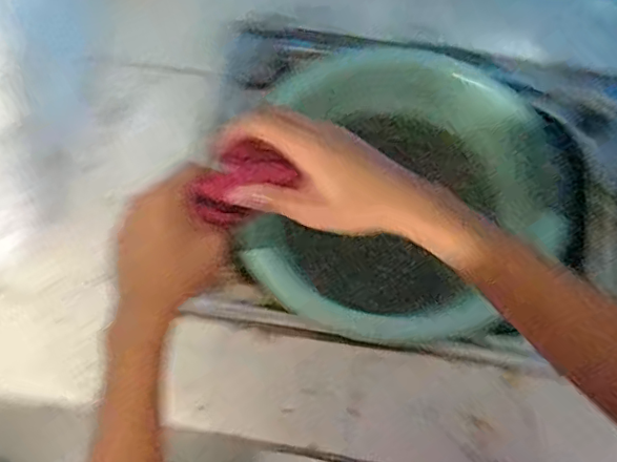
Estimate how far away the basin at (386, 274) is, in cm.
69.7
